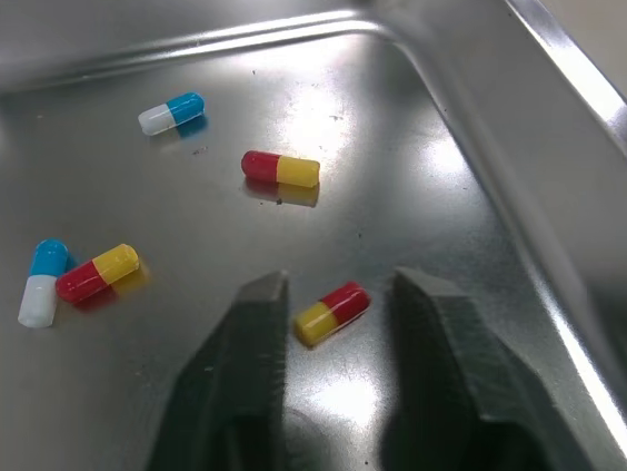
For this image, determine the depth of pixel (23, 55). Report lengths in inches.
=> Maybe 5.5 in.
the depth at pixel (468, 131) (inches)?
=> Roughly 4.9 in from the viewpoint.
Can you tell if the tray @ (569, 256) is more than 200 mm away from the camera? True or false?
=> False
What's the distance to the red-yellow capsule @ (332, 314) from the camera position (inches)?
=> Roughly 3.8 in.
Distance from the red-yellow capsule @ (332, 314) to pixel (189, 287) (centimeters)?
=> Estimated: 3.5 cm.
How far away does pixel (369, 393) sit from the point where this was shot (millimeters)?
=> Around 91 mm.
